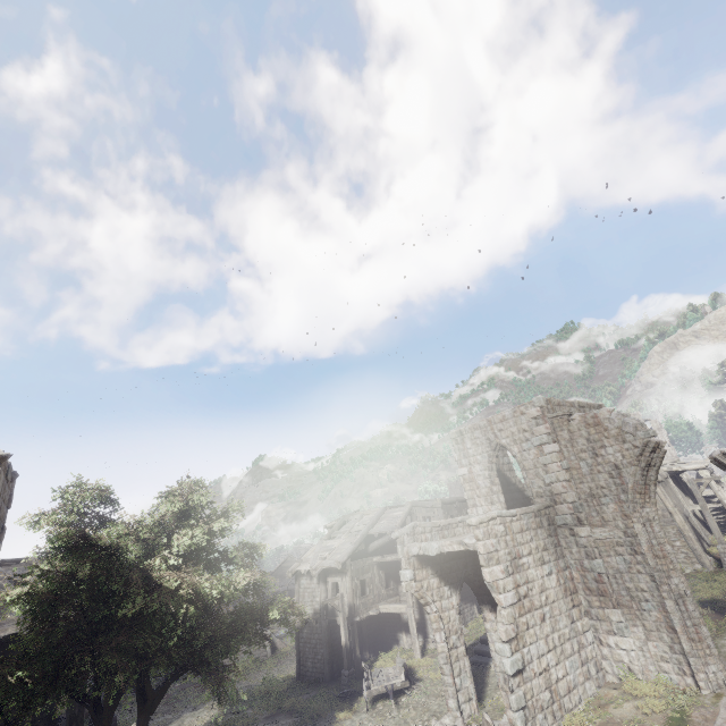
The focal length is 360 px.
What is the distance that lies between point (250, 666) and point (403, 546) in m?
22.9

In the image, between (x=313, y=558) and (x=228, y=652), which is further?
(x=313, y=558)

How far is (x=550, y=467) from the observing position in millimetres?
16047

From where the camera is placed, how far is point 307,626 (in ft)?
77.1

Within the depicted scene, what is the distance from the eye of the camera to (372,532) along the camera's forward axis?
2464 centimetres

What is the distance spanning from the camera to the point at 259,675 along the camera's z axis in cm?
2641

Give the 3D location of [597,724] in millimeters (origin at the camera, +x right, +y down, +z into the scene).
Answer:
(7406, 11423, 11477)

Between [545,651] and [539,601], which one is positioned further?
[539,601]

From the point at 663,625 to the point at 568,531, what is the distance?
3.77 meters

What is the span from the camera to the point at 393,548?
86.0ft

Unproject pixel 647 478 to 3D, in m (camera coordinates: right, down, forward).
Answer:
(10.67, 4.32, 13.62)

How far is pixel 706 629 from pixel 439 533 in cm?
901

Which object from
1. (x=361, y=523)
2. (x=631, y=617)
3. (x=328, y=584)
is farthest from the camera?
(x=361, y=523)

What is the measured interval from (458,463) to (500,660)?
9.63m

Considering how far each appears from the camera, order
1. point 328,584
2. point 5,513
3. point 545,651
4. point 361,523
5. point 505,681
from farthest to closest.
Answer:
point 361,523, point 328,584, point 545,651, point 505,681, point 5,513

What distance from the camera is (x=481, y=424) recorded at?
19453mm

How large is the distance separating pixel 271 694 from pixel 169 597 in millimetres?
13790

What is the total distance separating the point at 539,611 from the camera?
13.1m

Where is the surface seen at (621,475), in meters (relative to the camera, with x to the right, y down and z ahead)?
(10.12, 4.43, 14.23)

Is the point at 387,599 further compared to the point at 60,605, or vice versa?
the point at 387,599

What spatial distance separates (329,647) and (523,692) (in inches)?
575

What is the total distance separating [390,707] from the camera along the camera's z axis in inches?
633

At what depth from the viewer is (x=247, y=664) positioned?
28422mm
